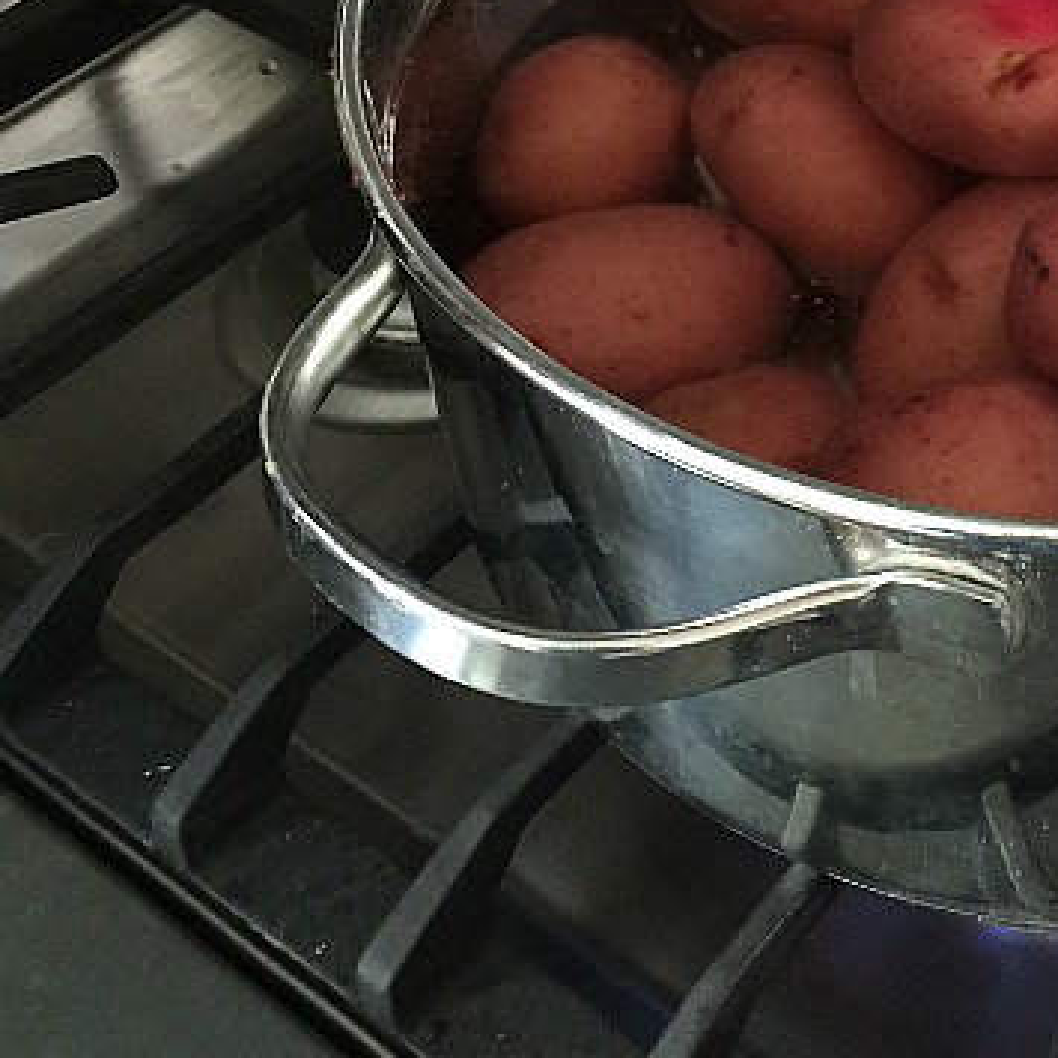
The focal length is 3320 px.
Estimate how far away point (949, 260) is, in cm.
67.1
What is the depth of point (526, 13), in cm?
73.4
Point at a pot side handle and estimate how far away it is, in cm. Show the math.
Location: (582, 654)
Opposite edges: (266, 469), (999, 648)
Span in the image = √((999 - 266)² + (648 - 469)²) = 755 px
Real span ≈ 13.4 cm
Depth = focal length × real span / span in the image = 3320 × 13.4 / 755 = 58.9 cm
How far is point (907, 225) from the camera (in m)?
0.69
